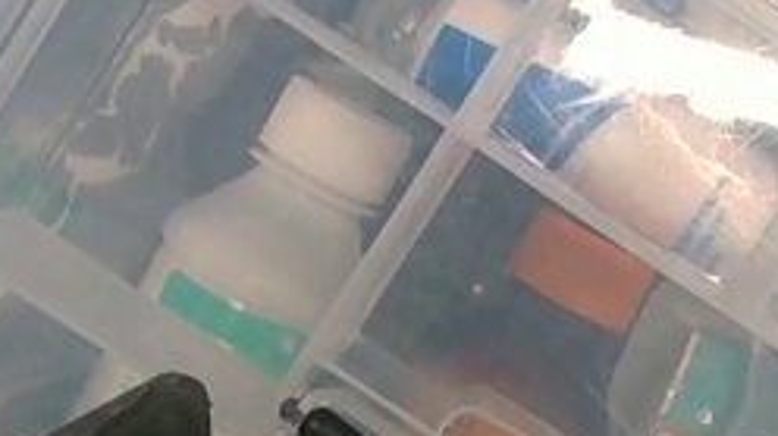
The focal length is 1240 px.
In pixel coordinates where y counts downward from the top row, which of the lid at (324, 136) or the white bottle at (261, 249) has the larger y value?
The white bottle.

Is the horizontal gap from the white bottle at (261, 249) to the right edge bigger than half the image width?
Yes.

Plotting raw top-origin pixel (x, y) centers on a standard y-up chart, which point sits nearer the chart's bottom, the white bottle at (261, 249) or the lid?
The lid.

